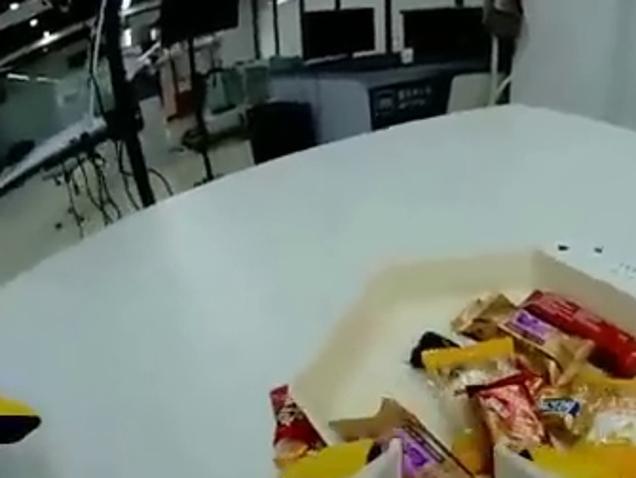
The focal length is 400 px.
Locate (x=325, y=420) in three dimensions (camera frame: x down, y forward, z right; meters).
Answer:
(0.090, 0.188, 0.000)

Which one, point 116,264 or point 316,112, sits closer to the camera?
point 116,264

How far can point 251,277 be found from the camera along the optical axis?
0.36 m

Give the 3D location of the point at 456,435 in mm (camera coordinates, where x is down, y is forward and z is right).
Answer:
(92, 162, 60)

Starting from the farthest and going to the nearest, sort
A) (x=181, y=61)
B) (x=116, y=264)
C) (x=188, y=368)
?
1. (x=181, y=61)
2. (x=116, y=264)
3. (x=188, y=368)

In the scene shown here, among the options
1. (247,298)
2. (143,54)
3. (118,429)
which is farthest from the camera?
(143,54)

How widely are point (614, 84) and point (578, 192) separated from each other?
2.02 meters

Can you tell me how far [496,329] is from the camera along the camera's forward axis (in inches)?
8.36

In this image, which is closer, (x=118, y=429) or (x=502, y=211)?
(x=118, y=429)

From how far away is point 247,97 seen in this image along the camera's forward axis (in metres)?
4.62

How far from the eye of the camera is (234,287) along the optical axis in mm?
349

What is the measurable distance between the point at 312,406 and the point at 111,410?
16.5 cm

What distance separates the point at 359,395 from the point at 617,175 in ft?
1.62

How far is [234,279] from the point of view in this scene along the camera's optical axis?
0.36 m

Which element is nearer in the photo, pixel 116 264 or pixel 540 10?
pixel 116 264

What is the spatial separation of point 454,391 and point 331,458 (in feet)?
0.35

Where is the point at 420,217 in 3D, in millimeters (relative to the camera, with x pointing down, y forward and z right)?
(-23, 404, 105)

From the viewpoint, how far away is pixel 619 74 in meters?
1.68

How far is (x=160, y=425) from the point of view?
227mm

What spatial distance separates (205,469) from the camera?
0.20 metres

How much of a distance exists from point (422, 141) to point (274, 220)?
0.33m

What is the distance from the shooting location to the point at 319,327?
0.28m

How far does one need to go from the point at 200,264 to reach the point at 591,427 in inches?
14.16
